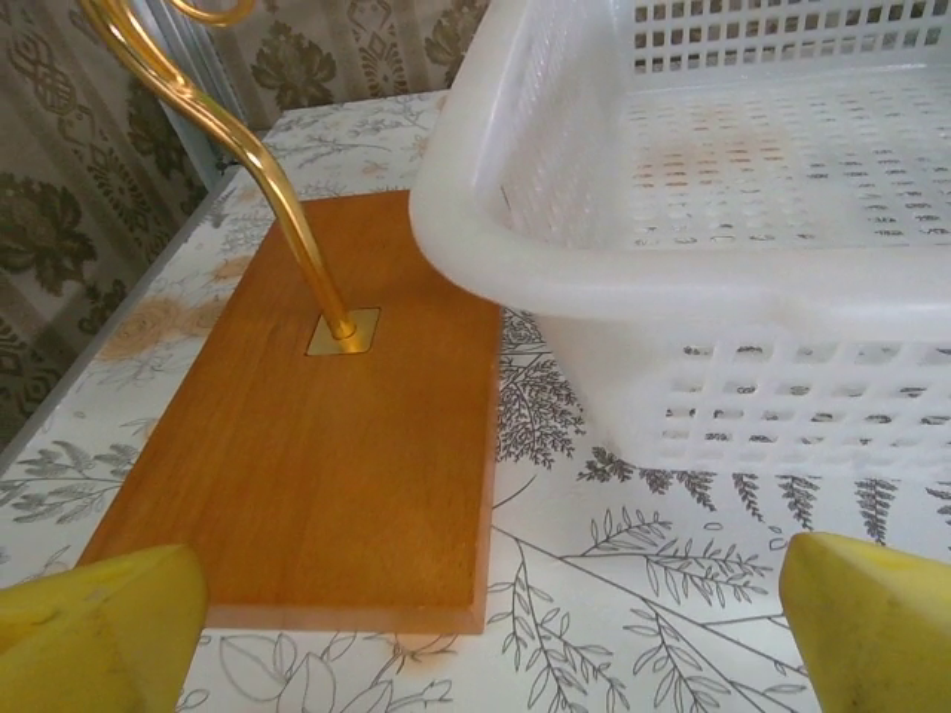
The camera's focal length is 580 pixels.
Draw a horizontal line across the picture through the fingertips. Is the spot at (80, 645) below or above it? Below
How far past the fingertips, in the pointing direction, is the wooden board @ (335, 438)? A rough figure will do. Approximately 9cm
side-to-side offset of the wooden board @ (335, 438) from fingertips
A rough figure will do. 5cm to the left
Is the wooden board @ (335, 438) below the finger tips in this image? No
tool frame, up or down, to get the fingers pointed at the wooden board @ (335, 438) Down
